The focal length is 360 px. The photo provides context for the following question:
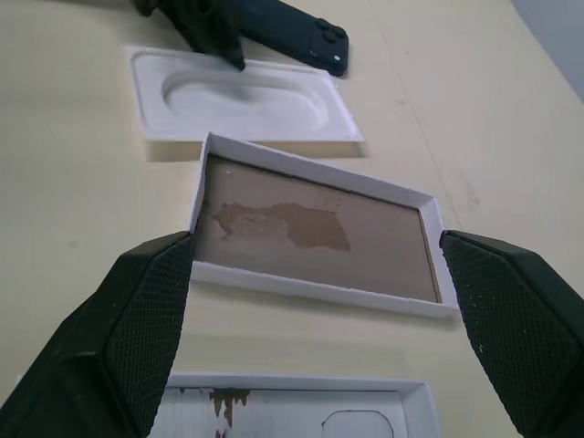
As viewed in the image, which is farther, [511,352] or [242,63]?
[242,63]

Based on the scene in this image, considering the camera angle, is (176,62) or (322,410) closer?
(322,410)

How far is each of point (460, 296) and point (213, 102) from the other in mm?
229

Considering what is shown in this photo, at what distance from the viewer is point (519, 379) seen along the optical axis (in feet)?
0.228

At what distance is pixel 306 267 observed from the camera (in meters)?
0.221

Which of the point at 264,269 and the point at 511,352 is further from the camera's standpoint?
the point at 264,269

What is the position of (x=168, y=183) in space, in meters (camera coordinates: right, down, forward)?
(-0.072, -0.021, 0.218)

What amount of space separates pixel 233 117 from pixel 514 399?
24.2 cm

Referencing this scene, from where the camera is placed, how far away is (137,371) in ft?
0.211

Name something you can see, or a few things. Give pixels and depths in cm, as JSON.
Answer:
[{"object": "box", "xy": [319, 287], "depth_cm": 20.8}]

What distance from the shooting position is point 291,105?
0.302 m

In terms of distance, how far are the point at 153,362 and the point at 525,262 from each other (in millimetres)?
78

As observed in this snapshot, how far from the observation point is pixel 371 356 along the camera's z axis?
8.09 inches

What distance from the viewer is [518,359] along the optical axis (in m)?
0.070

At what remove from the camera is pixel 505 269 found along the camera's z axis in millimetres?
74

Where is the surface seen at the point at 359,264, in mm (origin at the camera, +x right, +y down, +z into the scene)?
(47, 30, 237)

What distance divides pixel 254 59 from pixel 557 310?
307 millimetres

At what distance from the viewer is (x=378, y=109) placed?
348 millimetres
